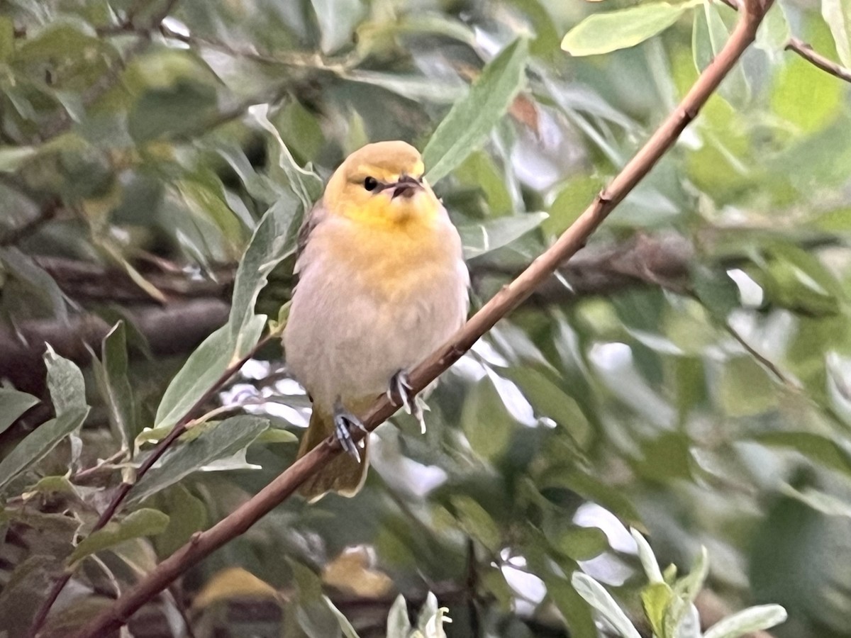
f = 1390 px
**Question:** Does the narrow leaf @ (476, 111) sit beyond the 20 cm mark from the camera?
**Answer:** yes

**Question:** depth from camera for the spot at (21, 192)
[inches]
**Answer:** I'd estimate 18.4 in.

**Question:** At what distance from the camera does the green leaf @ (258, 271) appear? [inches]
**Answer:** The camera is 15.7 in from the green leaf @ (258, 271).

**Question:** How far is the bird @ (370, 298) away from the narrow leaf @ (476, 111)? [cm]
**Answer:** It comes to 10.9 cm.

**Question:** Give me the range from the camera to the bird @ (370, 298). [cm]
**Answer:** Close to 48.2 cm.

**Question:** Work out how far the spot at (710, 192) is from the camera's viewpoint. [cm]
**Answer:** I'd estimate 42.9 cm.

